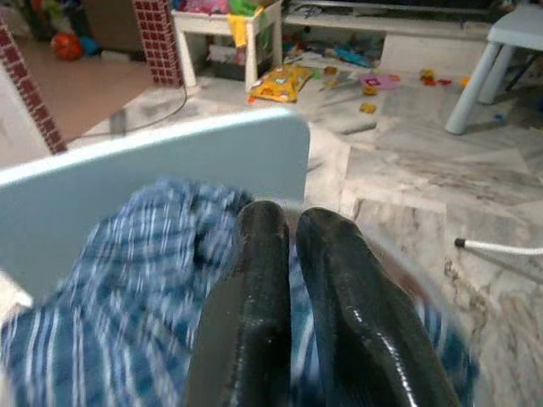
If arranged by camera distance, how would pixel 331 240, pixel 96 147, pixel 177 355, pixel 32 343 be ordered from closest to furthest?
1. pixel 331 240
2. pixel 177 355
3. pixel 32 343
4. pixel 96 147

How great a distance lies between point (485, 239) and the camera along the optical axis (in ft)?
3.81

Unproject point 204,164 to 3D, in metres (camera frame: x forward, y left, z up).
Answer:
(0.417, 0.086, 0.047)

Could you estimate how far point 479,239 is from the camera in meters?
1.16

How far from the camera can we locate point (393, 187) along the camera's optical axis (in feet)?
4.47

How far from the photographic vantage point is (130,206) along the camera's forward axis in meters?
0.30

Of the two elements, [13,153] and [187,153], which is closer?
[187,153]

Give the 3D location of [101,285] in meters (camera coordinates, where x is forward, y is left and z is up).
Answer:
(0.258, 0.131, -0.063)

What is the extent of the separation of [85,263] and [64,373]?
4.01 inches

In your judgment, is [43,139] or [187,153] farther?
[43,139]

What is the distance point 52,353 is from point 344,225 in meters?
0.23

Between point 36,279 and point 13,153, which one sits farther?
point 13,153

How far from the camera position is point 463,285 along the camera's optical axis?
1028mm

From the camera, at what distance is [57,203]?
0.36 metres

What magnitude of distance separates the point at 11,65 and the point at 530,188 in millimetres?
1925

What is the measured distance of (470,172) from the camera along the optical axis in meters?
1.43

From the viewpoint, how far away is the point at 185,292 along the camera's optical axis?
219 mm

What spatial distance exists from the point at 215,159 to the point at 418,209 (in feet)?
3.44

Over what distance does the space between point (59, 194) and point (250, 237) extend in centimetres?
36.0

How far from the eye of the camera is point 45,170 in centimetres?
34.5

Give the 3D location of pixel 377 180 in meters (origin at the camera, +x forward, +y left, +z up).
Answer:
(1.395, -0.418, 0.091)

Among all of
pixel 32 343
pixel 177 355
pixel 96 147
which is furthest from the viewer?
pixel 96 147

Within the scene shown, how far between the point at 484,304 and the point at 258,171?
0.88 meters
